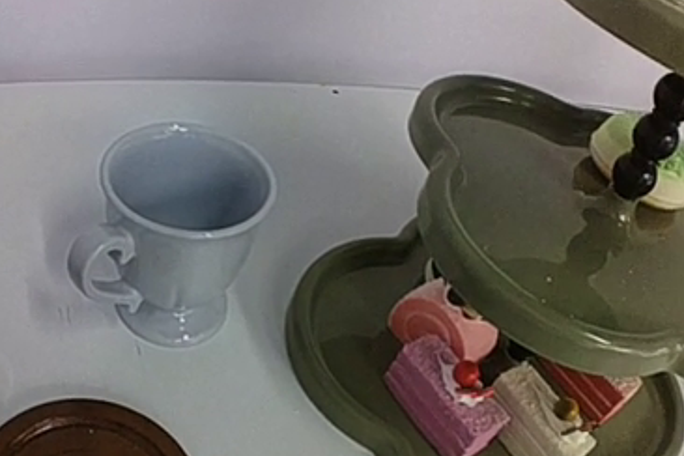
(1) In 'from the camera, the pink cake near (427, 313) is on the ___ of the pale mug near (189, 191)', which option is correct, left or right?
(1) left
(2) right
Solution: 2
(2) Seen from the camera, does reaching the pink cake near (427, 313) from its right put the hand between the pale mug near (189, 191) and the pink cake near (427, 313)?
(1) yes
(2) no
Solution: 2
(3) Moving your eyes upward from the bottom of the picture, which do you hit first: the pale mug near (189, 191) or the pink cake near (427, 313)?
(1) the pale mug
(2) the pink cake
Solution: 2
